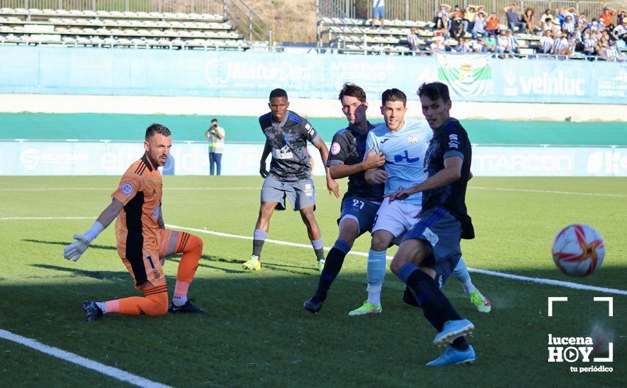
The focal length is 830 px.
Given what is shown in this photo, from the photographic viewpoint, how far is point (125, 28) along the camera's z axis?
3622 cm

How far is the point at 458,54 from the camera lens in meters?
37.7

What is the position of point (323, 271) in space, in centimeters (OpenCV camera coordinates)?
(8, 67, 721)

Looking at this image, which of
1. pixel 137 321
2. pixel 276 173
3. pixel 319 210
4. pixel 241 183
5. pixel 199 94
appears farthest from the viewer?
pixel 199 94

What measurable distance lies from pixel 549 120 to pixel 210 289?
35.5 m

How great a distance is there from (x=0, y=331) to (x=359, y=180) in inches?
130

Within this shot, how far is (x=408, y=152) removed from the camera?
23.0 feet

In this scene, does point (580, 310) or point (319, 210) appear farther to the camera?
point (319, 210)

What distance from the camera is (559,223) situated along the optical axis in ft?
48.5

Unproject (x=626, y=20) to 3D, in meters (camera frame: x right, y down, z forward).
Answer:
(16.45, -9.09, 43.81)

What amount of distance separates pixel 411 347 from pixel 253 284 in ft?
9.54

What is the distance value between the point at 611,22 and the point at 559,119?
24.4 feet

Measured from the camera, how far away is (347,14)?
41156 millimetres

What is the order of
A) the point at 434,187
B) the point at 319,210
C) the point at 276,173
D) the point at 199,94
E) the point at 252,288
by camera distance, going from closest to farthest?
the point at 434,187
the point at 252,288
the point at 276,173
the point at 319,210
the point at 199,94

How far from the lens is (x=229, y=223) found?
14.6 meters

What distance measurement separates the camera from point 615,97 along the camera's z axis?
41.2m

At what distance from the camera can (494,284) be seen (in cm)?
852

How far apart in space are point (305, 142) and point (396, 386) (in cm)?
536

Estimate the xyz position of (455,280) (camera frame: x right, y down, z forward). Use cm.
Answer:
(149, 91, 875)

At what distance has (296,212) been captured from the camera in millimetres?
17375

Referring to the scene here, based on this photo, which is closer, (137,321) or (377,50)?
(137,321)

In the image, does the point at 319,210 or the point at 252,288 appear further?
the point at 319,210

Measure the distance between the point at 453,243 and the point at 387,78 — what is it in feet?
105
